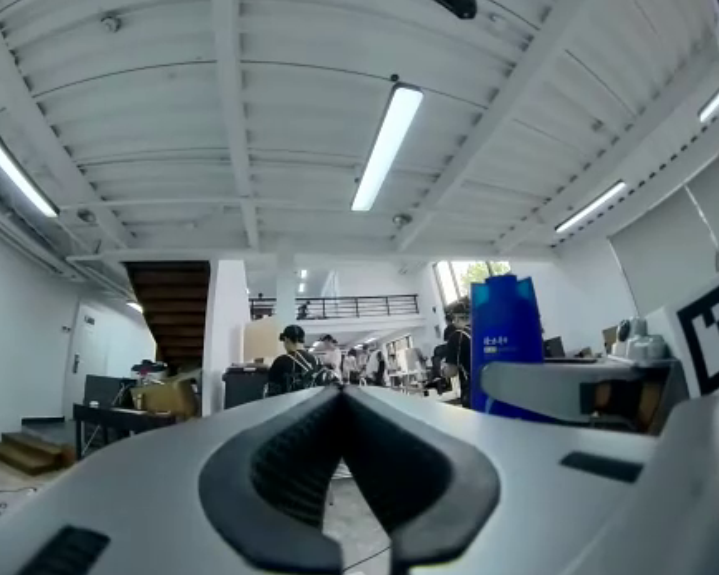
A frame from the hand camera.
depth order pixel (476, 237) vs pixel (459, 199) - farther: pixel (476, 237)
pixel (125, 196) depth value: 1.8 metres
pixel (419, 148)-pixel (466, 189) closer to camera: pixel (419, 148)
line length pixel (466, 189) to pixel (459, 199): 0.2 metres
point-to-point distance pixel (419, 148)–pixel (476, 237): 2.2 metres
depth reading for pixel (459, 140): 1.9 metres
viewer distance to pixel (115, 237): 2.1 metres
